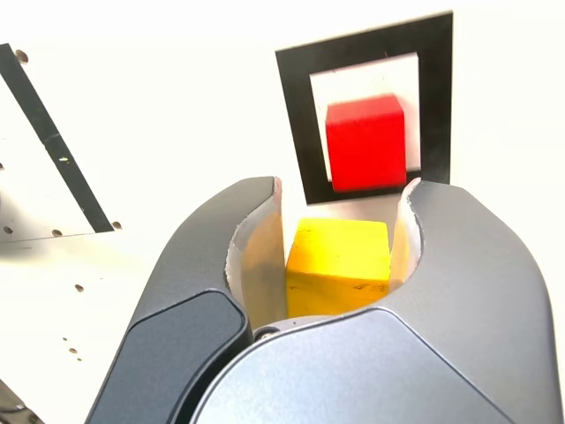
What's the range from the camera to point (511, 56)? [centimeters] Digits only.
19
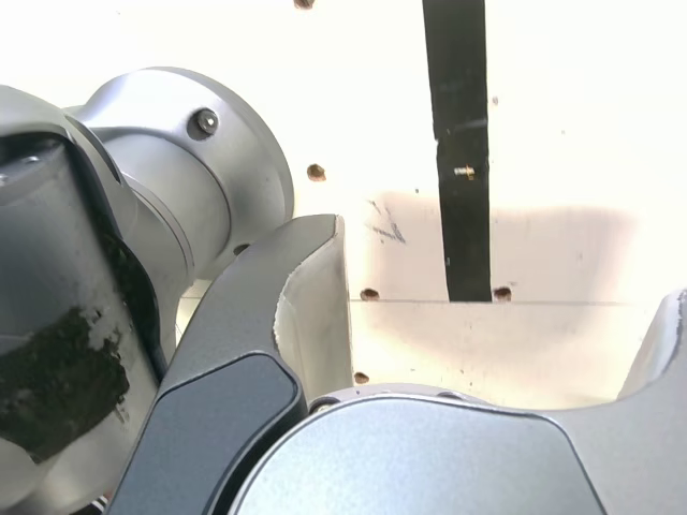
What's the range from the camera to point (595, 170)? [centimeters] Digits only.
16
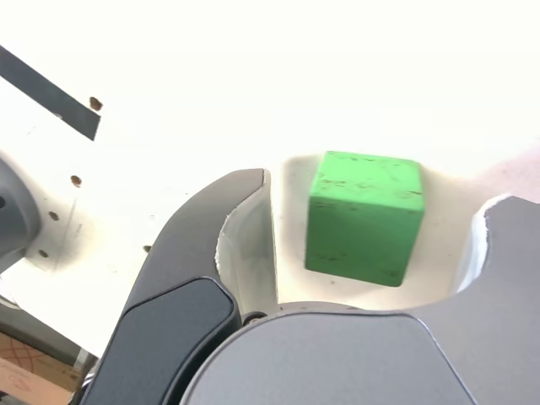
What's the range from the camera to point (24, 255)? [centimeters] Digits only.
29
